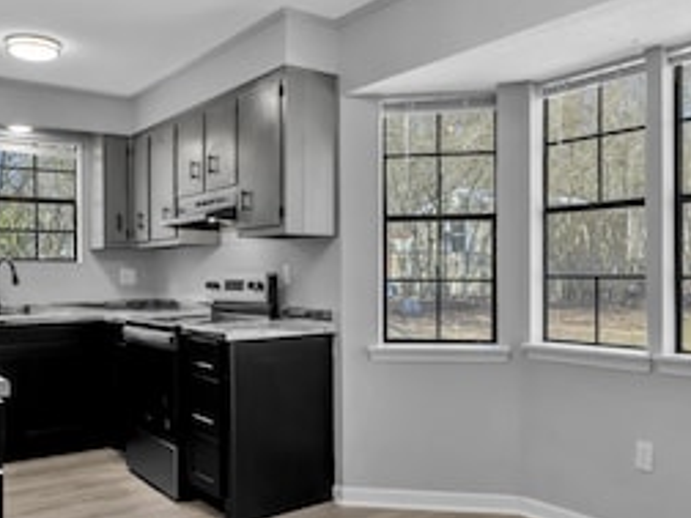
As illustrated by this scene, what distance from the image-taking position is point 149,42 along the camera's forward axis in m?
4.38

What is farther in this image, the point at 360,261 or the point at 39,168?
the point at 39,168

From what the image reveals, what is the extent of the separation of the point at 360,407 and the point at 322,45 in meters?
1.98

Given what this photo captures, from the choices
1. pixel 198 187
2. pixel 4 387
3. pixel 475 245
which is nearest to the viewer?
pixel 4 387

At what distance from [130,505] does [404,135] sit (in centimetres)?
250

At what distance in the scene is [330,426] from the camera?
156 inches

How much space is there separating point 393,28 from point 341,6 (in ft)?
1.09

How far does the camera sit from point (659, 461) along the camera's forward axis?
3.16 meters

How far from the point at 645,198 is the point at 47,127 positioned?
4.16 metres

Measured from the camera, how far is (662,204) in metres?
3.23

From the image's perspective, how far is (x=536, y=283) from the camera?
3.76 m

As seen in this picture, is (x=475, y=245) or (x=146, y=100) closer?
(x=475, y=245)

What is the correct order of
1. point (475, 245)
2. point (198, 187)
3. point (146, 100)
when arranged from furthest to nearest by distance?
point (146, 100) > point (198, 187) > point (475, 245)

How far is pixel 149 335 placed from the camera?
429cm

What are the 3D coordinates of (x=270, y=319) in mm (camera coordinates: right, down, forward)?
(-461, 363, 4338)

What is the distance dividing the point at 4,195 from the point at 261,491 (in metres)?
3.22

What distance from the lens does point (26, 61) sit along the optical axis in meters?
4.66

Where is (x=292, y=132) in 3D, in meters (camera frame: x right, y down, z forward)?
(-0.29, -0.66, 3.84)

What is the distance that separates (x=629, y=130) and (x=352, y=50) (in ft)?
4.89

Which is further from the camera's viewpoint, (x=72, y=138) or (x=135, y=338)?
(x=72, y=138)

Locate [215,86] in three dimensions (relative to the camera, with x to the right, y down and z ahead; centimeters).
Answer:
(-83, -109, 458)

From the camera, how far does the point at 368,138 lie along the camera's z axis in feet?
13.2

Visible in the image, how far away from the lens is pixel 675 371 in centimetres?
311
